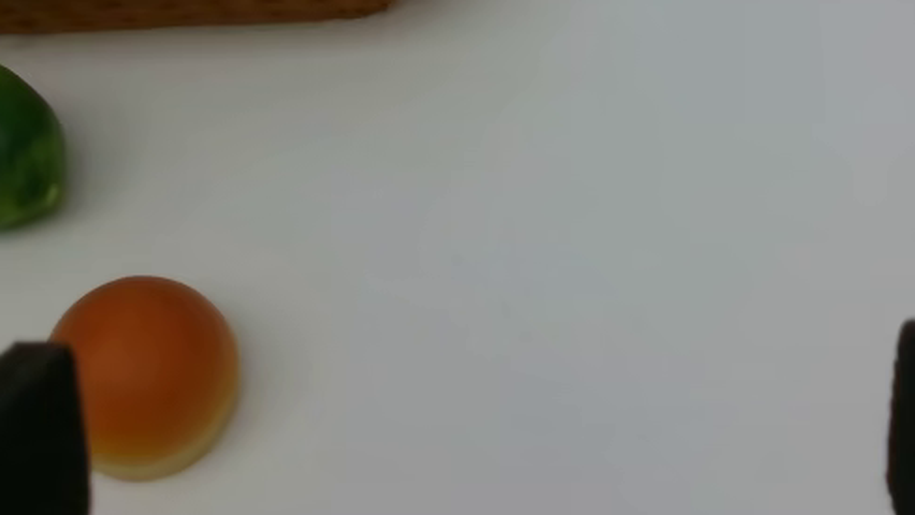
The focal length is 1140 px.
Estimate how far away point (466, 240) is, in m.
0.465
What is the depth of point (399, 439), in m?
0.408
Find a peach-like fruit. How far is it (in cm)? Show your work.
Location: (146, 373)
Endpoints: (123, 277), (186, 468)
Apparent size = √((186 - 123)² + (468 - 277)²) = 201 px
Real size ≈ 6.9 cm
Distance = focal length · real size / apparent size = 1140 · 6.9 / 201 = 39.1 cm
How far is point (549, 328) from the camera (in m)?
0.437
